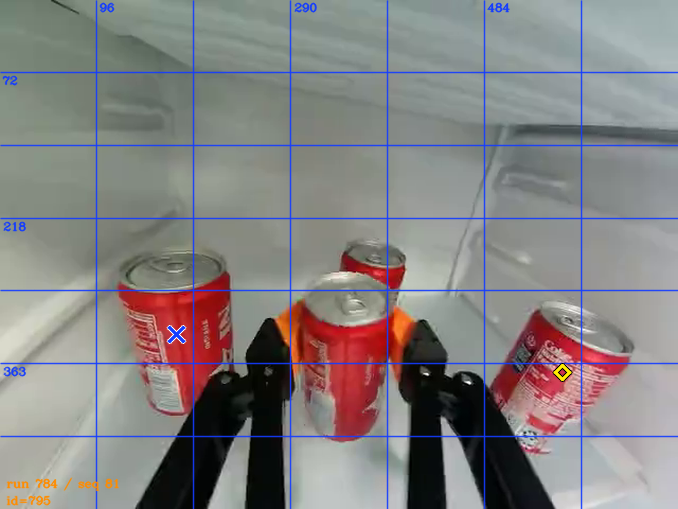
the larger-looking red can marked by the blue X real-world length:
0.111m
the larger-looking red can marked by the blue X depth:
0.143m
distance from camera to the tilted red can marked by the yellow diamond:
0.156m
